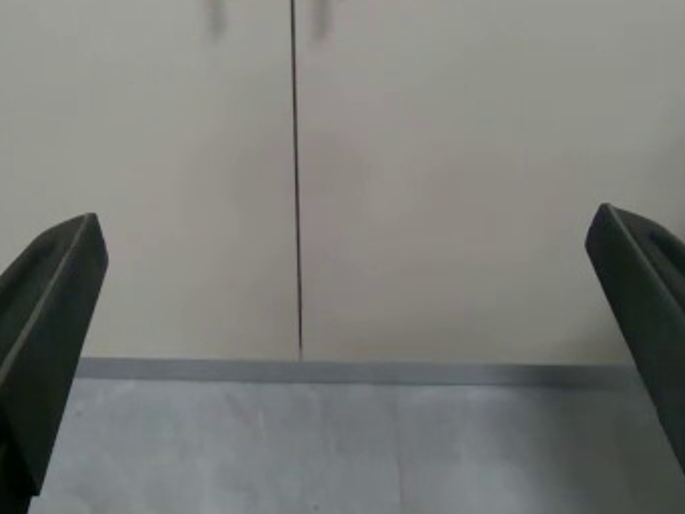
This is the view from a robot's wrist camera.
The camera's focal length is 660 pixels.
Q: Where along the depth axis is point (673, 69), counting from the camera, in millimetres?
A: Roughly 503 mm
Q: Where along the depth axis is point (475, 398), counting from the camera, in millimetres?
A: Roughly 794 mm
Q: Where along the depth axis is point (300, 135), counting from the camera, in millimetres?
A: Roughly 522 mm
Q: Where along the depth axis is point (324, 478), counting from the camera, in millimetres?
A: Roughly 715 mm
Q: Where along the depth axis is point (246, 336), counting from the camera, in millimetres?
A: Roughly 680 mm
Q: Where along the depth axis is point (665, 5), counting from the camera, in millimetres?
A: Roughly 468 mm
